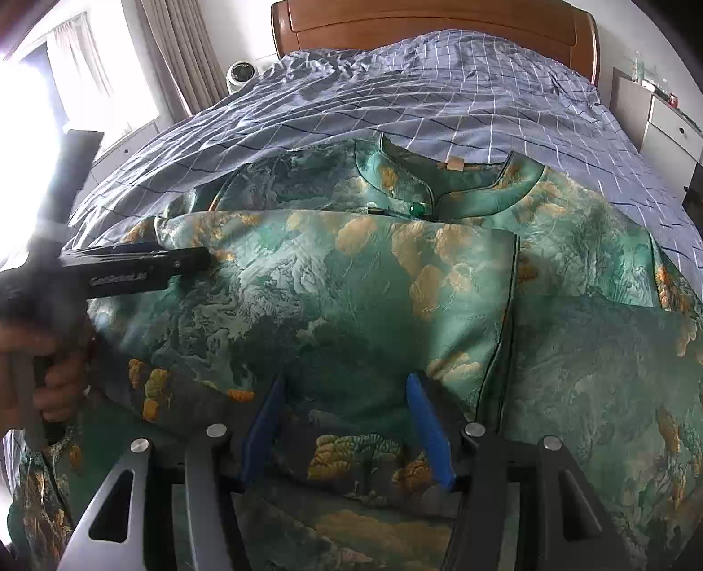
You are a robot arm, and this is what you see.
Of the spot at (431, 155) and the spot at (399, 349), the shallower in depth is the spot at (399, 349).
In this image, the depth of the spot at (549, 283) is roughly 12 centimetres.
Comparing the spot at (394, 227) with the spot at (353, 186), the object at greater depth is the spot at (353, 186).
In the real scene, the spot at (354, 463) and the spot at (431, 155) are separated by 28 centimetres, point to point.
